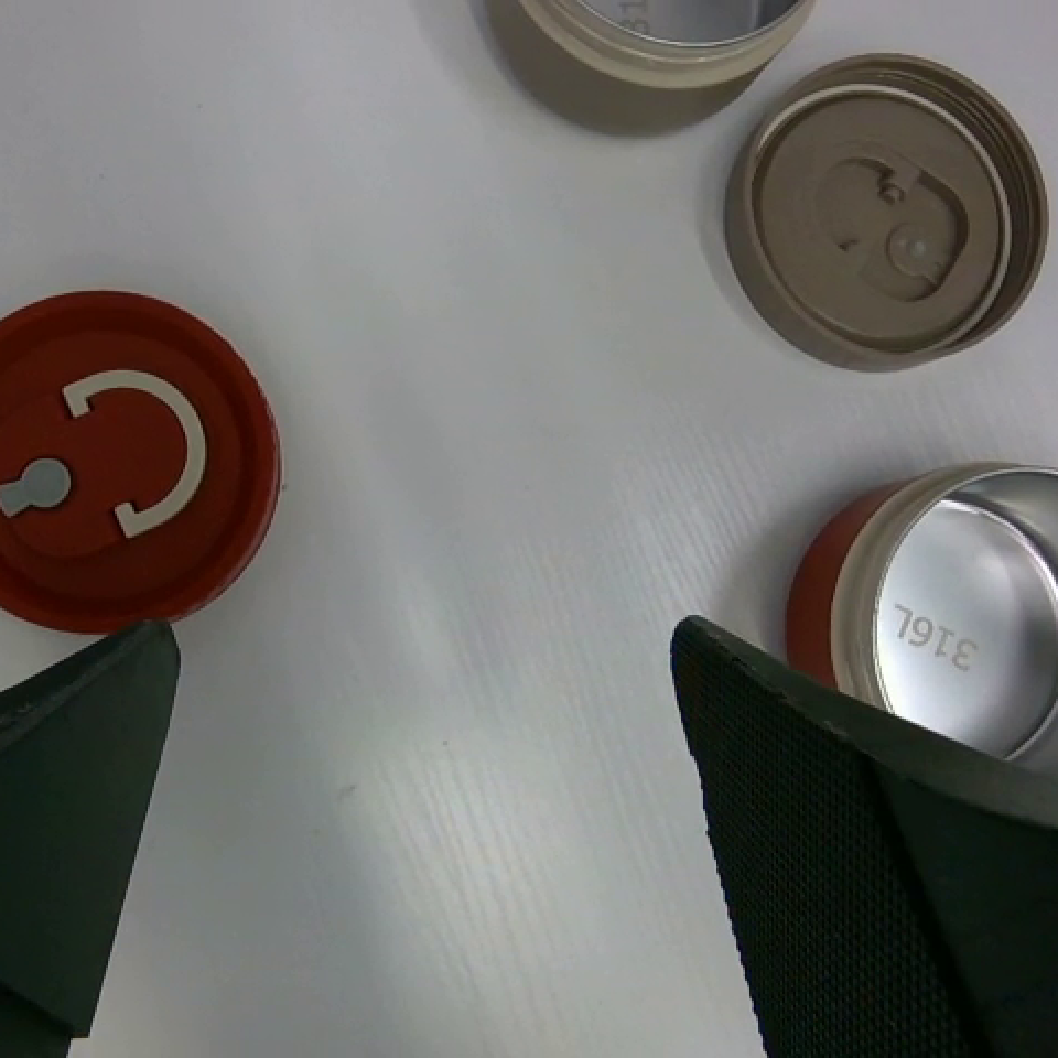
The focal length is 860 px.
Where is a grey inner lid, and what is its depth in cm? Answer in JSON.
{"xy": [876, 199], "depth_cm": 32.4}
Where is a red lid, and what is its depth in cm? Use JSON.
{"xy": [102, 468], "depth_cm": 28.1}
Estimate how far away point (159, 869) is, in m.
0.29
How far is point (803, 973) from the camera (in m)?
0.10
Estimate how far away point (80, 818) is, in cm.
11.0
